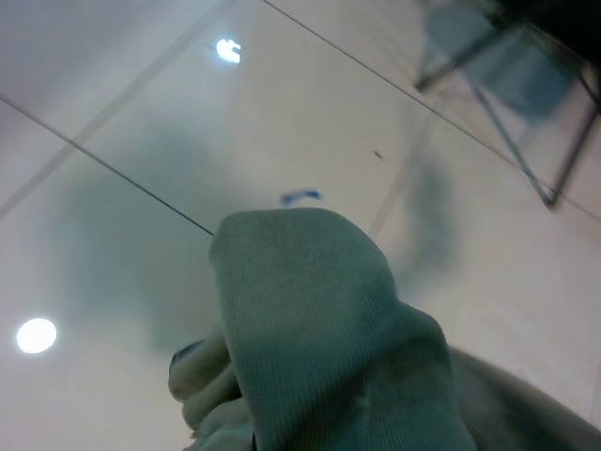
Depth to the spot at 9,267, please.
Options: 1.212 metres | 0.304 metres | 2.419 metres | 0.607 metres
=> 0.607 metres
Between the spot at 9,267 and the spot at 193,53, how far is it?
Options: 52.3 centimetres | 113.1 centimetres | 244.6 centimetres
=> 52.3 centimetres
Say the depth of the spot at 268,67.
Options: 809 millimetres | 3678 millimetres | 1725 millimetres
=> 809 millimetres
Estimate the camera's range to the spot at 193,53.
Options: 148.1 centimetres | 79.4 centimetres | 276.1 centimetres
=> 79.4 centimetres
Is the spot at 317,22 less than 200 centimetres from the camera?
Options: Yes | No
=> Yes
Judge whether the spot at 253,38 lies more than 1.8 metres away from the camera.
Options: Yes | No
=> No
